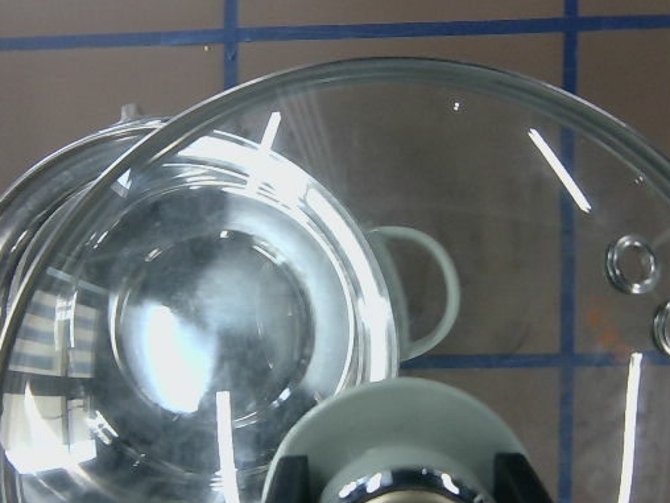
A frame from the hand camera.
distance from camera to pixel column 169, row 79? 17.3 inches.
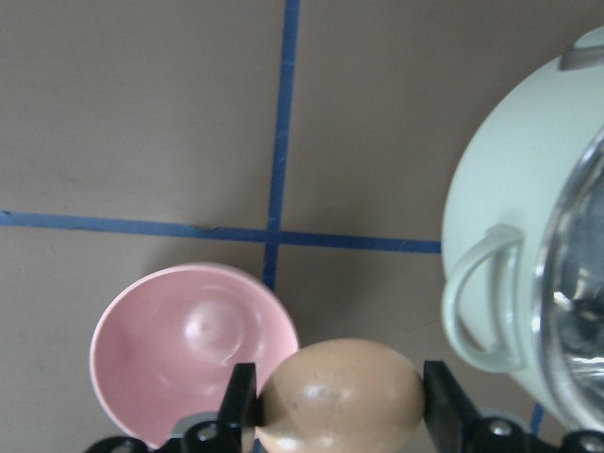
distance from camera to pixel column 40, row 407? 13.3 inches.
